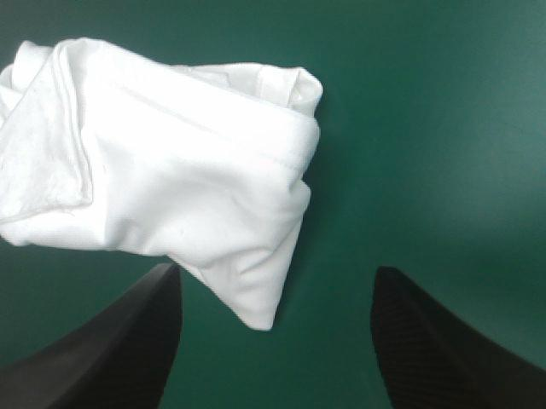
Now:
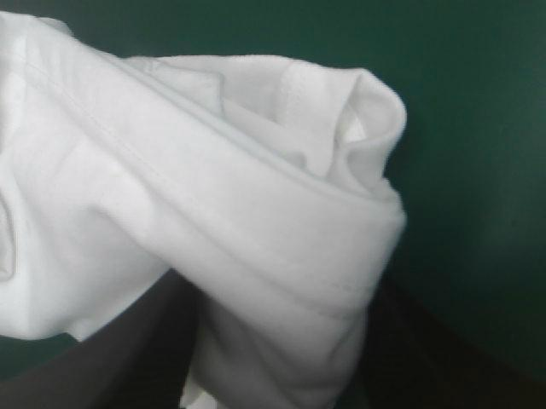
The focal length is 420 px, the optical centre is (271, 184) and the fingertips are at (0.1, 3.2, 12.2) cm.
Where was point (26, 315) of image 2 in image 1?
[102, 227]
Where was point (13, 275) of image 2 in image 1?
[92, 201]
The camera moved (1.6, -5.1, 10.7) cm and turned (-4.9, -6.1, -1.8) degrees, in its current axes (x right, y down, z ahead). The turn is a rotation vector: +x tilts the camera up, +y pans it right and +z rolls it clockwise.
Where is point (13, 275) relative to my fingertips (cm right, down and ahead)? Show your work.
Same point in image 1: (92, 201)
Lens distortion: small
Corrected for the turn = (92, 201) rotated by (4.9, 6.1, 1.8) degrees = (143, 160)
Disparity in x = 143 - 13 = 130 px
Pixels from centre = 143 - 271 = -128 px
Depth = (focal length * move right - pixels from centre * move ahead) / disparity = (420 * 1.6 - (-128) * 10.7) / 130 = (672 - (-1369.6)) / 130 = 2041.6 / 130 = 15.7 cm
Right of the camera = (x - centre x) * depth / focal length = (13 - 271) * 15.7 / 420 = -9.6 cm
Down from the camera = (y - centre y) * depth / focal length = (275 - 184) * 15.7 / 420 = 3.4 cm
From the fingertips = (right, down, depth) - fingertips = (-9.6, 3.4, 15.7) - (0.1, 3.2, 12.2) = (-9.7, 0.2, 3.5) cm
Between the fingers? no
